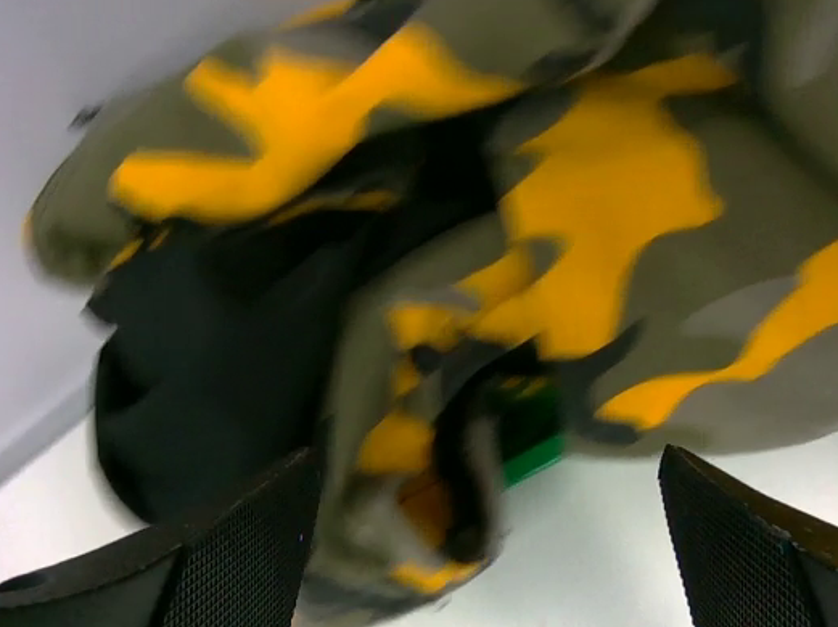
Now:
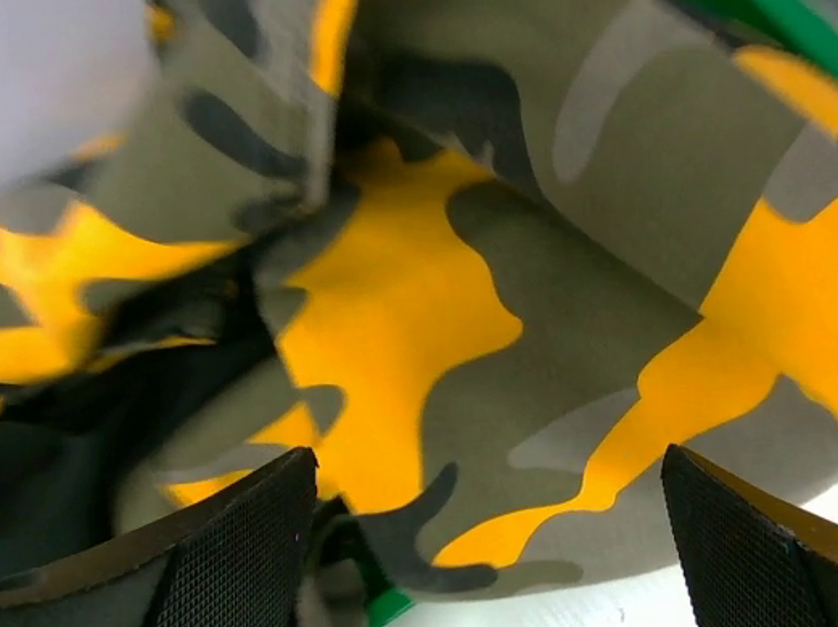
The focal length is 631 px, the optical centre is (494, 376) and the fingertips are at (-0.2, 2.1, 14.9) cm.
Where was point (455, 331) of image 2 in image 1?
[663, 207]
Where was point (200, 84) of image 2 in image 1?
out of view
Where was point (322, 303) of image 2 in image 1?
[548, 169]
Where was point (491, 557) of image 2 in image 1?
[644, 414]
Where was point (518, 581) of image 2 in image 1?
[658, 442]
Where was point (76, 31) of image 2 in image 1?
out of view
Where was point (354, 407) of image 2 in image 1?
[564, 260]
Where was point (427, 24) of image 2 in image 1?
out of view
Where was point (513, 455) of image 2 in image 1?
[686, 324]
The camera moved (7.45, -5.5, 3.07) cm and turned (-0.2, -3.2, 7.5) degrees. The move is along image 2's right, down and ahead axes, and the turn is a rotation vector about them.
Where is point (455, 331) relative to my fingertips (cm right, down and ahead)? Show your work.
Same point in image 1: (663, 207)
Lens distortion: small
Corrected for the turn = (663, 207) rotated by (0.2, 3.2, -7.5) degrees = (677, 179)
Disparity in x = 677 - 455 = 222 px
Pixels from centre = 677 - 494 = 183 px
Depth = (focal length * move right - pixels from centre * move ahead) / disparity = (631 * 7.45 - 183 * 3.07) / 222 = (4700.95 - 561.81) / 222 = 4139.14 / 222 = 18.6 cm
Right of the camera = (x - centre x) * depth / focal length = (455 - 494) * 18.6 / 631 = -1.1 cm
Down from the camera = (y - centre y) * depth / focal length = (331 - 376) * 18.6 / 631 = -1.3 cm
Offset = (right, down, depth) - fingertips = (-1.1, -1.3, 18.6) - (-0.2, 2.1, 14.9) = (-0.9, -3.4, 3.7) cm
If I closed now, would that point be between the fingertips? no
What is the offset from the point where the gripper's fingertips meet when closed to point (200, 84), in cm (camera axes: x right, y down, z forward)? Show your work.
Same point in image 1: out of view, so can't triangulate
Depth: about 13.7 cm
Right of the camera = (x - centre x) * depth / focal length = (200 - 494) * 13.7 / 631 = -6.4 cm
Down from the camera = (y - centre y) * depth / focal length = (84 - 376) * 13.7 / 631 = -6.3 cm
Offset = (right, down, depth) - fingertips = (-6.4, -6.3, 13.7) - (-0.2, 2.1, 14.9) = (-6.2, -8.4, -1.2) cm
If I closed now, would that point be between the fingertips? no
